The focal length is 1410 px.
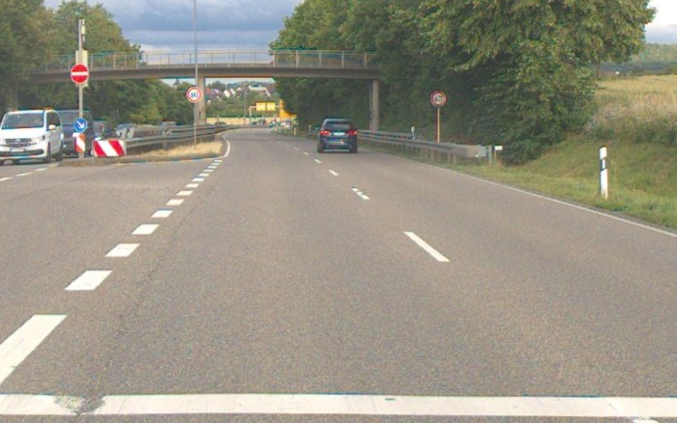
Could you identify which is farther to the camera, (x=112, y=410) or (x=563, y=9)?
(x=563, y=9)

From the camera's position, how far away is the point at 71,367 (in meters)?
8.60

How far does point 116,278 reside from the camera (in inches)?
530

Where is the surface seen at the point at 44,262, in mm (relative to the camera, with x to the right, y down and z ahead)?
(-3134, 514, 14966)

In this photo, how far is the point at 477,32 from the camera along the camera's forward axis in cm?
5032

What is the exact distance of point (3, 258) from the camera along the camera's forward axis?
1546 cm

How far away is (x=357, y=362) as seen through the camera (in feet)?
29.0

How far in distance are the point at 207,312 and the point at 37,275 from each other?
3.09m

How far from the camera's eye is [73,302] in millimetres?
11738

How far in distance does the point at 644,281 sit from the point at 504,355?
4760 millimetres

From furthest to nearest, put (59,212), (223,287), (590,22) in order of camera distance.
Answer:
(590,22)
(59,212)
(223,287)

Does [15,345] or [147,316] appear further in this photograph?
[147,316]

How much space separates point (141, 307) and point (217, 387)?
363 centimetres

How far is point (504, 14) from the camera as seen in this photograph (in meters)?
51.6

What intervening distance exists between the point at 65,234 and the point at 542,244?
20.3 feet

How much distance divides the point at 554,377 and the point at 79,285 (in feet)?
18.8

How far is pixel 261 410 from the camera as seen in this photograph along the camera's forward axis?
741 cm

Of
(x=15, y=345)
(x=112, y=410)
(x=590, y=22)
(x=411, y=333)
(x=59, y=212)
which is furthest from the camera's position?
(x=590, y=22)

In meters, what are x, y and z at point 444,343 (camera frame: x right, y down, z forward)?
(0.73, 0.86, 9.74)

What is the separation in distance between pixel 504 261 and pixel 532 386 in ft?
24.5

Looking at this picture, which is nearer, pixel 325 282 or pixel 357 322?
pixel 357 322

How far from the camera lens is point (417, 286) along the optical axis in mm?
13031

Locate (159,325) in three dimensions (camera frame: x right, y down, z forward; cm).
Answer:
(-131, 80, 1034)
